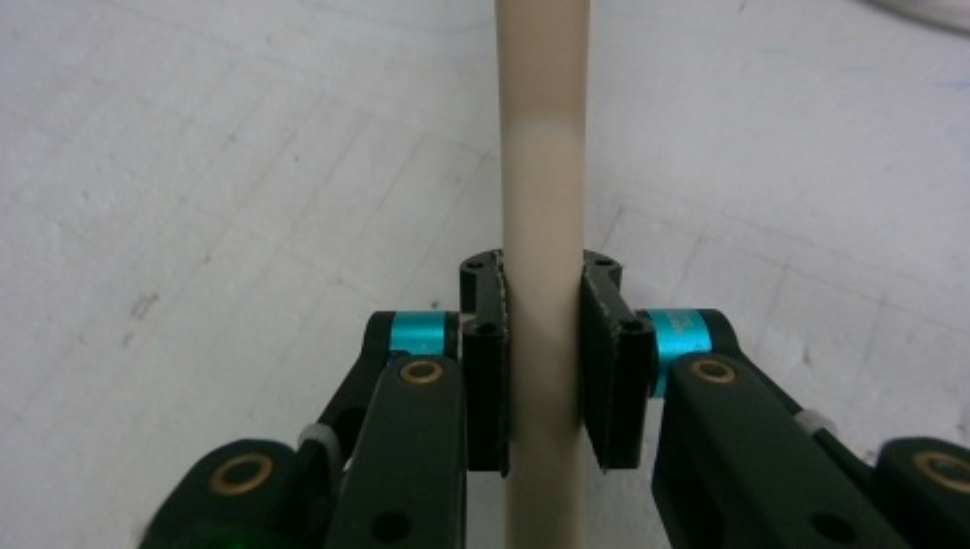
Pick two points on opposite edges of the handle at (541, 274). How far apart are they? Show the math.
True span ≈ 1.3 cm
Edges: (506, 274), (579, 274)
Span in pixels = 579 - 506 = 73 px
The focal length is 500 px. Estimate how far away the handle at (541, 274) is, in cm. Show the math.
Distance = focal length × true span / span in pixels = 500 × 1.3 / 73 = 8.9 cm
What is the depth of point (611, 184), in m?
0.12
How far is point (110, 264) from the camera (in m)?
0.14
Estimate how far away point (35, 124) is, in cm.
17.1
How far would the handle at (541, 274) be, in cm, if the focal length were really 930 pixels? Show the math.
Distance = focal length × true span / span in pixels = 930 × 1.3 / 73 = 16.6 cm
